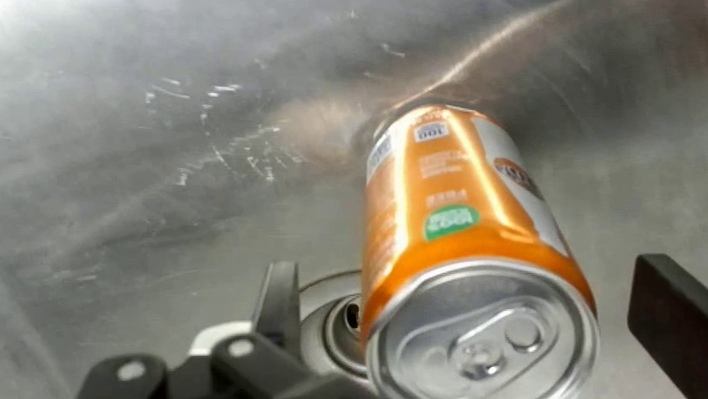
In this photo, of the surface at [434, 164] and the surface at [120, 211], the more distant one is the surface at [120, 211].
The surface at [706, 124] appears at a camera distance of 22.6 centimetres.
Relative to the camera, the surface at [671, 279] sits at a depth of 14.3 centimetres.
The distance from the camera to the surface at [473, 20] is 21.6 centimetres.
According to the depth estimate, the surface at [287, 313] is 13.2 centimetres from the camera.
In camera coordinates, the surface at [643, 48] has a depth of 21.7 centimetres.
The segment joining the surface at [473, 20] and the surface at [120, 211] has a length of 15.5 centimetres.
